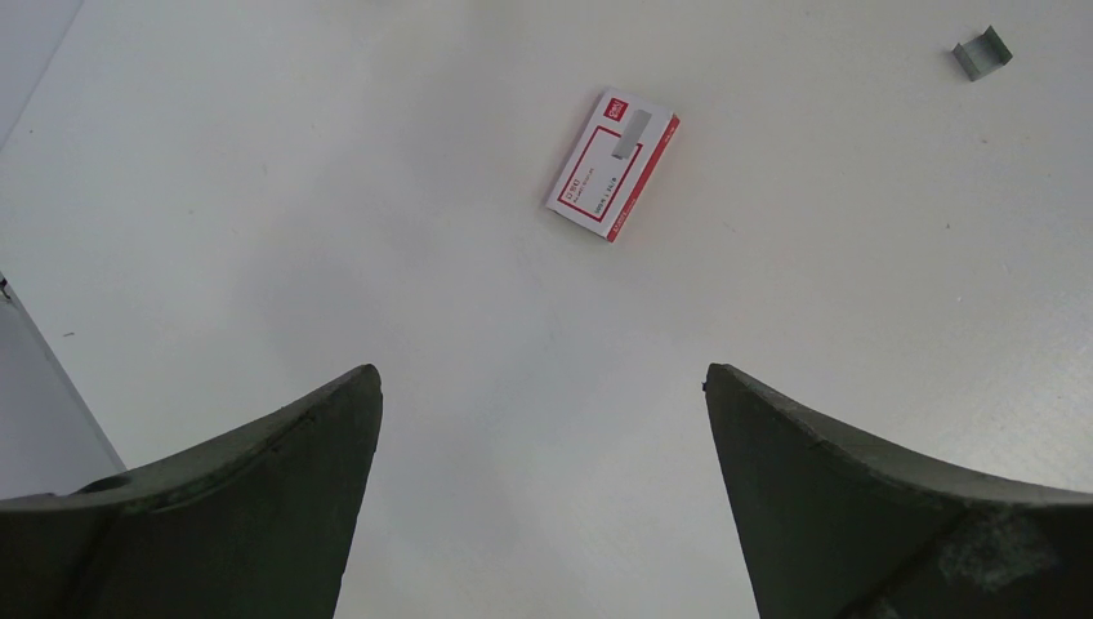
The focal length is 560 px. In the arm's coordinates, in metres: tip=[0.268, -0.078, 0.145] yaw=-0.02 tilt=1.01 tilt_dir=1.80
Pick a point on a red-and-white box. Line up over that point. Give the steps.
Red-and-white box: pixel (628, 134)
Where the gripper would land: (645, 368)
Offset right in the image: about -0.004 m
Offset up in the image: about 0.116 m
Image right, in the arm's axes = (cos(yaw), sin(yaw)) = (cos(-0.02), sin(-0.02)) = (1.000, -0.020)
Image up, in the arm's axes = (-sin(yaw), cos(yaw)) = (0.020, 1.000)
Move = offset right * image right + offset up * image up = -0.004 * (1.000, -0.020) + 0.116 * (0.020, 1.000) = (-0.002, 0.116) m
Target = tip + move = (0.268, -0.078) + (-0.002, 0.116) = (0.266, 0.038) m
Length of the move = sqrt((-0.002)^2 + 0.116^2) = 0.116 m
Lined up already (within 0.02 m)? 0.116 >= 0.02, so no
